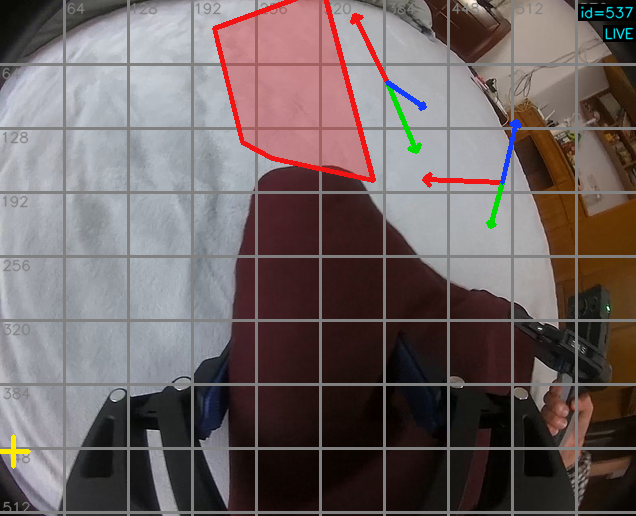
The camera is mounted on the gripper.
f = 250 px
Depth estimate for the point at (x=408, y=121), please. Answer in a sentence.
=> I'd estimate 290 mm.
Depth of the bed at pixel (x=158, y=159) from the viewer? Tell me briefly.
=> About 125 mm.
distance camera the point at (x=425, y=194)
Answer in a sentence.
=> Its depth is about 247 mm.
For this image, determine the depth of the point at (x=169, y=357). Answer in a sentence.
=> The camera is 103 mm from the point at (x=169, y=357).
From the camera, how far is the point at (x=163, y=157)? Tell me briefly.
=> 127 mm.
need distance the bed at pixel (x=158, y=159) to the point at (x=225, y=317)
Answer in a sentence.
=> It's about 114 mm.
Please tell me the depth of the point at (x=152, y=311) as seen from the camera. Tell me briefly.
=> Close to 105 mm.
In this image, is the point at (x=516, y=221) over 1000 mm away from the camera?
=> no
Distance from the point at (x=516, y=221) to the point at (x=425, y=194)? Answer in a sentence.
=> The distance is about 356 mm.
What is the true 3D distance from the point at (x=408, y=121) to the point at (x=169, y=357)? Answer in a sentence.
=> It comes to 386 mm.
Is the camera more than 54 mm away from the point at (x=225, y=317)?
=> yes
